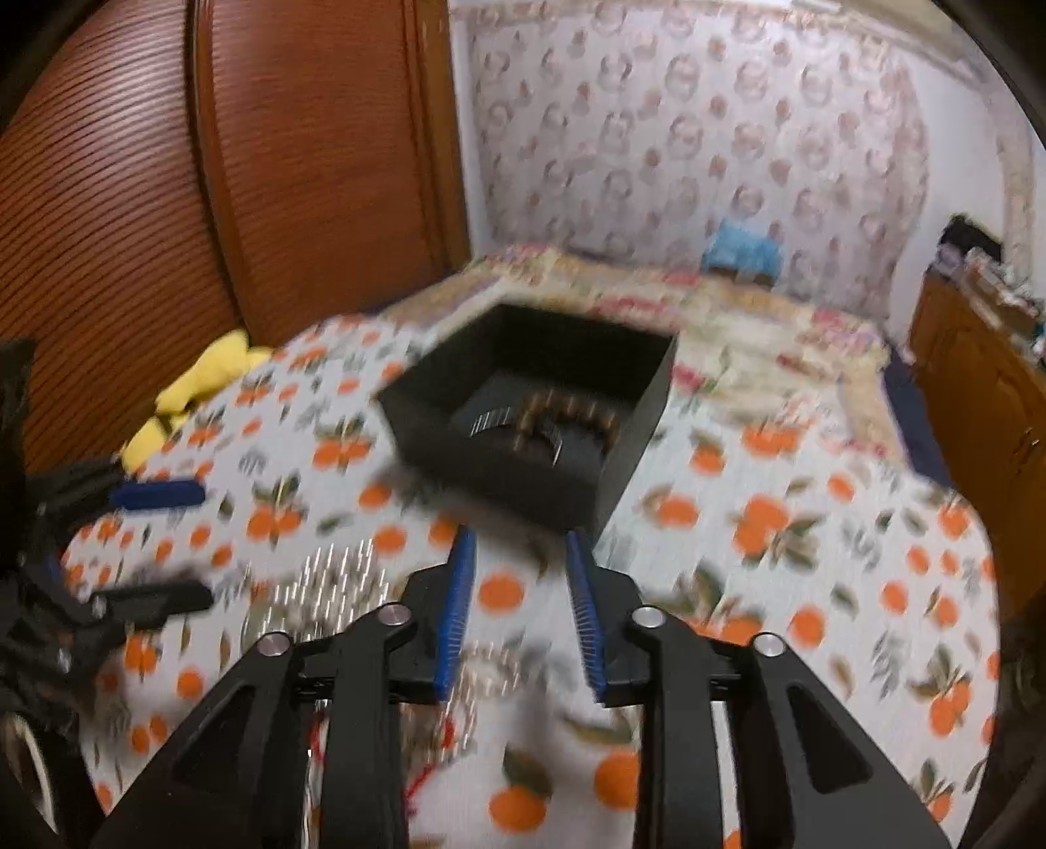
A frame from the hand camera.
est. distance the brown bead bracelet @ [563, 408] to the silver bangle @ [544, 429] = 1.8 centimeters
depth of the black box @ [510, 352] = 29.5 centimeters
